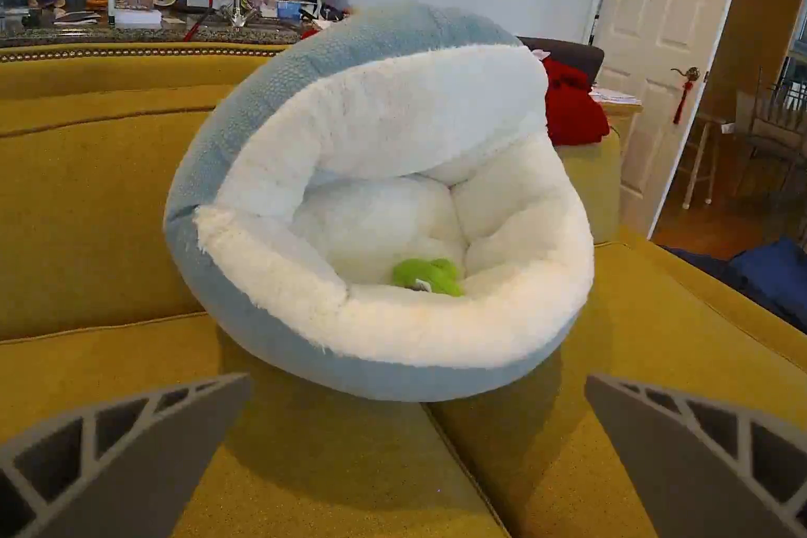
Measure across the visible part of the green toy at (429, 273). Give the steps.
Physical size: about 7.2 cm
Edges: (393, 268), (458, 278)
Size in the image = sqrt((458 - 393)^2 + (278 - 268)^2) = 66 px
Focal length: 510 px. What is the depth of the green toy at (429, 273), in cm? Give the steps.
Depth = focal length * physical size / size in the image = 510 * 7.2 / 66 = 55.6 cm
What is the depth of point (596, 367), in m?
0.604
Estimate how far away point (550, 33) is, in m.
2.718
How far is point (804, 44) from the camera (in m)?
3.006
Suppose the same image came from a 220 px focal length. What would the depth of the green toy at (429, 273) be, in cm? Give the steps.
Depth = focal length * physical size / size in the image = 220 * 7.2 / 66 = 24.0 cm
